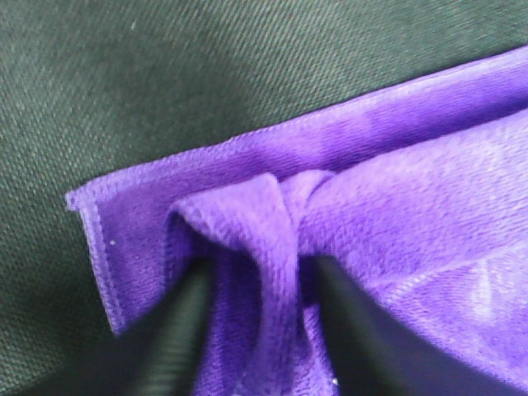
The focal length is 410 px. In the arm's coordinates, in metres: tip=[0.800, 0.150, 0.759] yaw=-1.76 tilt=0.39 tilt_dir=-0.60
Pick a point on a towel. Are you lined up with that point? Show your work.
Towel: at (422, 224)
Spot straight below the gripper: (262, 287)
Error right in the picture ≈ 0.048 m
Error up in the picture ≈ 0.019 m
Picture right, in the arm's axes = (cos(yaw), sin(yaw)) = (cos(-1.76), sin(-1.76)) = (-0.188, -0.982)
Picture up, in the arm's axes = (-sin(yaw), cos(yaw)) = (0.982, -0.188)
Move = error right * picture right + error up * picture up = 0.048 * (-0.188, -0.982) + 0.019 * (0.982, -0.188) = (0.010, -0.051) m
Goal = tip + move = (0.800, 0.150) + (0.010, -0.051) = (0.810, 0.099) m
Distance to move = sqrt(0.010^2 + (-0.051)^2) = 0.052 m
Lined up (within 0.02 m)? 0.052 >= 0.02, so no
